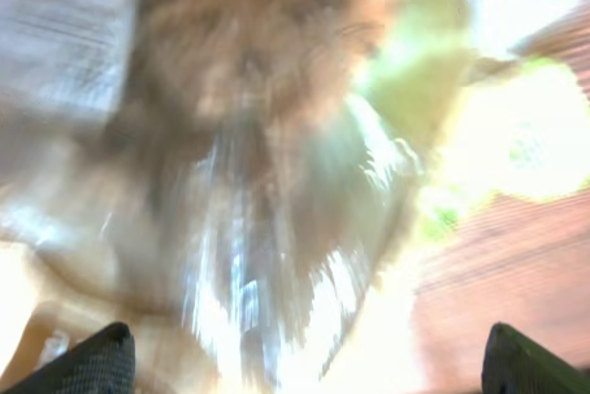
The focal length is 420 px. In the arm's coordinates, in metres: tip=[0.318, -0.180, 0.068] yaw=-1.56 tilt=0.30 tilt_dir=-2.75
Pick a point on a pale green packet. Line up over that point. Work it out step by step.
Pale green packet: pixel (525, 151)
Spot straight below the gripper: (278, 149)
Gap right in the image ~ 0.098 m
Gap up in the image ~ -0.008 m
Image right, in the arm's axes = (cos(yaw), sin(yaw)) = (cos(-1.56), sin(-1.56)) = (0.011, -1.000)
Image up, in the arm's axes = (-sin(yaw), cos(yaw)) = (1.000, 0.011)
Move = gap right * image right + gap up * image up = 0.098 * (0.011, -1.000) + (-0.008) * (1.000, 0.011) = (-0.007, -0.098) m
New position = tip + move = (0.318, -0.180) + (-0.007, -0.098) = (0.311, -0.278) m
Length of the move = sqrt((-0.007)**2 + (-0.098)**2) = 0.098 m
Already lined up (within 0.02 m)? 0.098 >= 0.02, so no
